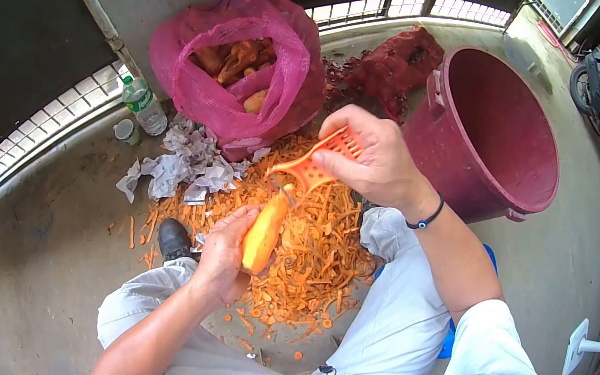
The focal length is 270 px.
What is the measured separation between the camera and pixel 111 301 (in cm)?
31.6

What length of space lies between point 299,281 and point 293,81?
55.7 cm

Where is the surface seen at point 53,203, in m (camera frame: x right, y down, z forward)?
(-1.126, 0.077, 0.824)

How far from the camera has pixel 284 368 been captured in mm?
741

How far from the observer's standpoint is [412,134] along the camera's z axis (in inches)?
24.85

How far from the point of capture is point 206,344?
38.3cm

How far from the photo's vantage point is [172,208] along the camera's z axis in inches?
33.54

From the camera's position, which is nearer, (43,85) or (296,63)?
(296,63)

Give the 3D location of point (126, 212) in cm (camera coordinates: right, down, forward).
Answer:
(-64.7, 9.5, 83.8)

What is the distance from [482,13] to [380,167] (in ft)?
6.713

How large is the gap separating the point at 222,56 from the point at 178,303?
0.622 meters

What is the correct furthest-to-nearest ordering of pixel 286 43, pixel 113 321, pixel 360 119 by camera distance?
1. pixel 286 43
2. pixel 113 321
3. pixel 360 119

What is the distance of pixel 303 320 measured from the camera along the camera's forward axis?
793 mm

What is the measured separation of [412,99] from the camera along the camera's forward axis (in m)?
1.051

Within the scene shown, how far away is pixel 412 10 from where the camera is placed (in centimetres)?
120.8

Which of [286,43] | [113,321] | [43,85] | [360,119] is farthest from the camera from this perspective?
[43,85]

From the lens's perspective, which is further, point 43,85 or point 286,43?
point 43,85

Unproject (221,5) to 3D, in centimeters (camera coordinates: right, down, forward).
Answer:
(-21.4, -52.3, 60.3)

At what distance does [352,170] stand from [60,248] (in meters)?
1.227

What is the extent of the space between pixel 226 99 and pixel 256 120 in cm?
9.2

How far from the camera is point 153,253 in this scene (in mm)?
813

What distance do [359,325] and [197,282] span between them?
0.306m

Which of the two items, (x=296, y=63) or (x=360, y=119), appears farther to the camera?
(x=296, y=63)
